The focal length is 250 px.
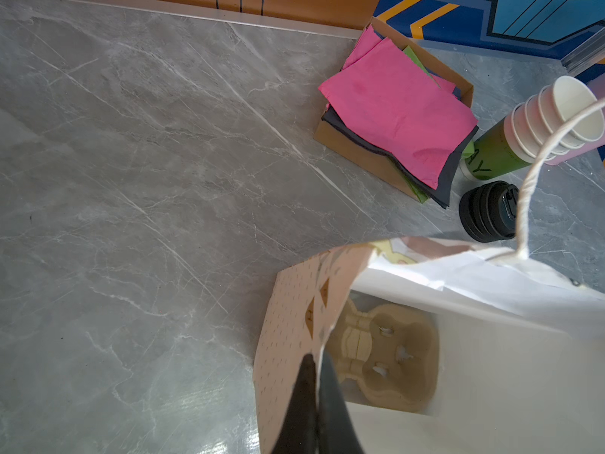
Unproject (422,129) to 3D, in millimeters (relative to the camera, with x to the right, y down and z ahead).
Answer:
(186, -141, 380)

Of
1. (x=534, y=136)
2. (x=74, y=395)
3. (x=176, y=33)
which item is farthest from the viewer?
(x=176, y=33)

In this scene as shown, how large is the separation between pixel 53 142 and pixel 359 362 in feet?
1.44

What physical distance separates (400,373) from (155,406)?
28.1 centimetres

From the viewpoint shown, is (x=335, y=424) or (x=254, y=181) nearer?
(x=335, y=424)

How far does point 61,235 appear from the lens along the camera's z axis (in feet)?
0.98

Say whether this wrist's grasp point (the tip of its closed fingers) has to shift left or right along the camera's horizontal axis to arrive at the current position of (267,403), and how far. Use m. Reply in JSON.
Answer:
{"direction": "left", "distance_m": 0.029}

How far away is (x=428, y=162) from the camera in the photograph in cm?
36.2

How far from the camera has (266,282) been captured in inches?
13.11

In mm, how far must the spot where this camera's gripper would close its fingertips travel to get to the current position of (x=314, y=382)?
19

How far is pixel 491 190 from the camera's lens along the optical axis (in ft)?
1.26

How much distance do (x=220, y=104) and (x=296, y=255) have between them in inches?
9.07

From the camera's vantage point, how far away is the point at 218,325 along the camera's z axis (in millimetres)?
312

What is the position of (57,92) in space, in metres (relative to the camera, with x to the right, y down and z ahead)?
(-0.301, -0.156, 0.328)

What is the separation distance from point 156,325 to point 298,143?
0.28 meters

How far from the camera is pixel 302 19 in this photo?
1.498 feet

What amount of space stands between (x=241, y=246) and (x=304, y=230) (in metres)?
0.09

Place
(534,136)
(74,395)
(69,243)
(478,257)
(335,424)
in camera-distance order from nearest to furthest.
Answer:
(335,424) → (478,257) → (74,395) → (69,243) → (534,136)

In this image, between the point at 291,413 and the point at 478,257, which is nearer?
the point at 291,413

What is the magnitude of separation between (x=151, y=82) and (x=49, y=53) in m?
0.12

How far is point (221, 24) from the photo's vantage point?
15.73 inches

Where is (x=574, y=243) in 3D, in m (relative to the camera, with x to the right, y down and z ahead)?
(0.534, 0.031, 0.469)

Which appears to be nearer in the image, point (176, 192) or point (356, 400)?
point (356, 400)

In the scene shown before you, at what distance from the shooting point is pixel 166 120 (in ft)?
1.15

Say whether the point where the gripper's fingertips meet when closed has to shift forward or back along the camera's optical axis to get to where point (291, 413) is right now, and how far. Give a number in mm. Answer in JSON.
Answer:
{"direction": "back", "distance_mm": 28}

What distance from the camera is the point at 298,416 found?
0.07m

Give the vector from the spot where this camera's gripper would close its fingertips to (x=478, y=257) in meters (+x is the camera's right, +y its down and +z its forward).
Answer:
(0.068, -0.037, 0.007)
